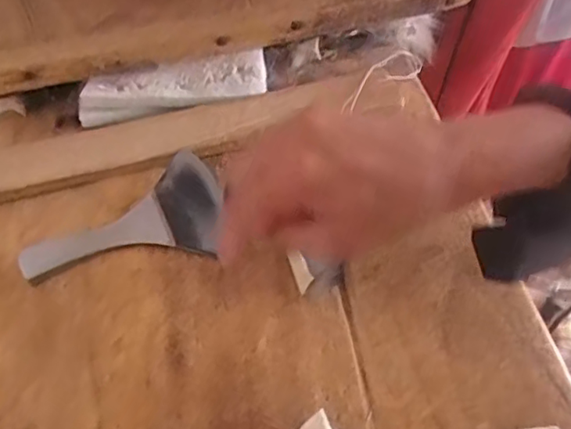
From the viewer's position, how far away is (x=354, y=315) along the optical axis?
14.31 inches

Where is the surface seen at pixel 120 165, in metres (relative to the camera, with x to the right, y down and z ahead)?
(-0.125, -0.037, 0.443)

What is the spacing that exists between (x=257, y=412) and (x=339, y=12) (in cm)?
33.2

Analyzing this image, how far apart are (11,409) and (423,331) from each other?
24.6 cm

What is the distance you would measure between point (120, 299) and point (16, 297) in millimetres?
70

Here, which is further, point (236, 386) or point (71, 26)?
point (71, 26)

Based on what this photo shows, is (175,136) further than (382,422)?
Yes

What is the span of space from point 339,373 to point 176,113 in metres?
0.237

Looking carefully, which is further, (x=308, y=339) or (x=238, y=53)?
(x=238, y=53)

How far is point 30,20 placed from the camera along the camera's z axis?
1.696 feet

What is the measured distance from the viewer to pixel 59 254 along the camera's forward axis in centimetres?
39.6

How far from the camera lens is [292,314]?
36.5 centimetres

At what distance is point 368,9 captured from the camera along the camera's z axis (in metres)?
0.493

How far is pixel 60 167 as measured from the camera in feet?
1.448

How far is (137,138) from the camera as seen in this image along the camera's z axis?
0.452m

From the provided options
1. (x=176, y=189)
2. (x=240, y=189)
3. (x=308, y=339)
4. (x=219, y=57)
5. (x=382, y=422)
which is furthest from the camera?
(x=219, y=57)

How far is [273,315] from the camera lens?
14.36 inches

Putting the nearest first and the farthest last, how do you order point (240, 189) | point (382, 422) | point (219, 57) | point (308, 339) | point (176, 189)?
1. point (240, 189)
2. point (382, 422)
3. point (308, 339)
4. point (176, 189)
5. point (219, 57)

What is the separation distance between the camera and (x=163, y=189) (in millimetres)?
418

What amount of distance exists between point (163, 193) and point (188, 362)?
0.127m

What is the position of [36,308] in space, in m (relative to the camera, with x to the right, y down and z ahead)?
(-0.160, 0.060, 0.376)

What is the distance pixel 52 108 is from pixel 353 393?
34.4cm

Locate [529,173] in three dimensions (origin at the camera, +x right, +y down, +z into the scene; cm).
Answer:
(10.9, -1.8, 26.1)
